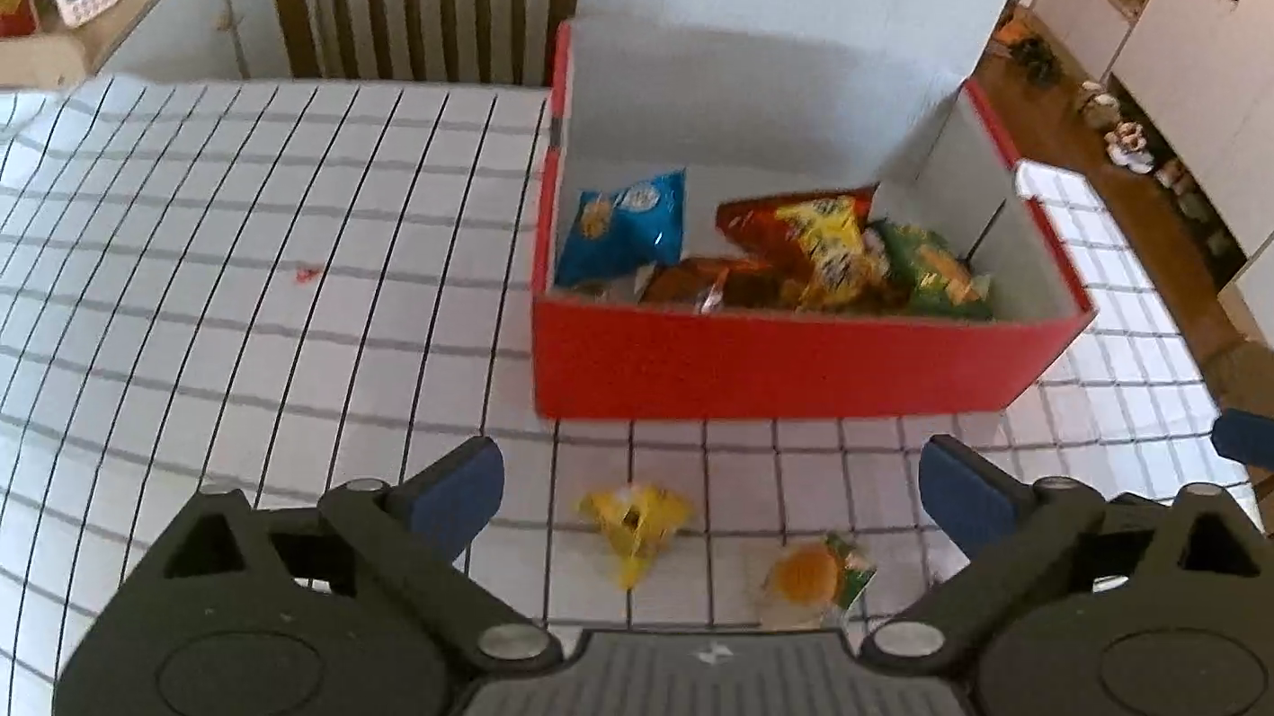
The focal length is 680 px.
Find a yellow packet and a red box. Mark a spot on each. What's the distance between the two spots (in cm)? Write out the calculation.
Yellow packet: pixel (637, 519), depth ≈ 27.6 cm
Red box: pixel (791, 358), depth ≈ 29.7 cm
Offset across the image ≈ 9.6 cm
Depth offset = 29.7 - 27.6 = 2.1 cm
Distance = √(offset across the image² + depth offset²) = √(9.6² + 2.1²) = 9.8 cm
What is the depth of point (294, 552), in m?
0.074
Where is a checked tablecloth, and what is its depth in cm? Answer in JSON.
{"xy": [269, 241], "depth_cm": 36.7}
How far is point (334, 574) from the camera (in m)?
0.076
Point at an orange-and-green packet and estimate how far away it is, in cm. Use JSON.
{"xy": [818, 573], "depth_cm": 27.9}
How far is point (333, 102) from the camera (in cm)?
45.6
